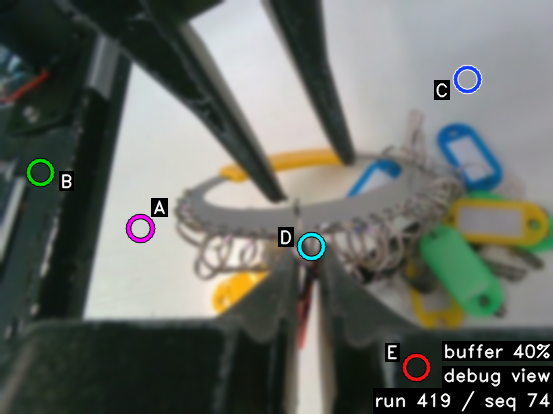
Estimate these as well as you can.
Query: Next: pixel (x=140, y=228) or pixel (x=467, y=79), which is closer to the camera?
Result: pixel (x=467, y=79)
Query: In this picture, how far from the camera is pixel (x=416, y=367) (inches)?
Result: 1.2
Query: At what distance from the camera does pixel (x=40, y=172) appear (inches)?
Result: 13.3
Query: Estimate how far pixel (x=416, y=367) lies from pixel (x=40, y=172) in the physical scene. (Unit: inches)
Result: 14.8
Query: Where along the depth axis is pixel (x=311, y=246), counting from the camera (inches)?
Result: 5.7
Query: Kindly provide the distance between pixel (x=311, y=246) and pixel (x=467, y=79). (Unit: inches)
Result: 6.6
